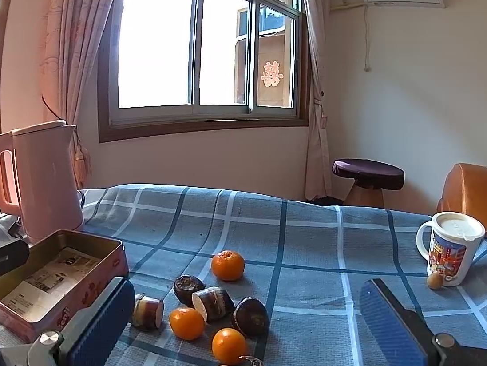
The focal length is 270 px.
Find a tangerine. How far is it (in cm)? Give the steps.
Pixel: (226, 265)
Endpoints: (211, 265), (244, 265)
Size in pixels = 244 - 211 = 33 px
Actual size ≈ 4.8 cm
Distance = focal length · actual size / size in pixels = 270 · 4.8 / 33 = 39.3 cm
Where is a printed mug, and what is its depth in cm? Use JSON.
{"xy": [456, 235], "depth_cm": 31.0}
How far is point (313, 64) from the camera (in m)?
2.180
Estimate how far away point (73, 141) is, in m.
0.979
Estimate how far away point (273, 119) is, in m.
2.053
